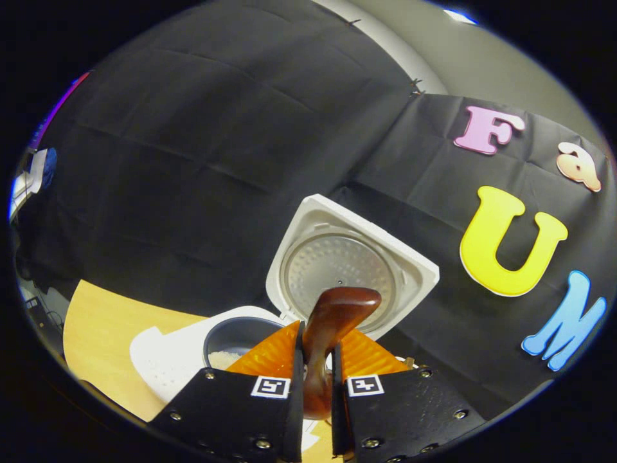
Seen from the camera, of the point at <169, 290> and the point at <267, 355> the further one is the point at <169, 290>.
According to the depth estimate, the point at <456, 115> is 23 inches from the camera.
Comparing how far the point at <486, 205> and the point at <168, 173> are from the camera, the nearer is the point at <486, 205>.
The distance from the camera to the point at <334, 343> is 4 inches.
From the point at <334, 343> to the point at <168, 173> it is 33 inches.
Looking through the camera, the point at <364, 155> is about 33 inches away.
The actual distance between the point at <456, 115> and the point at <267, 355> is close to 42 inches.
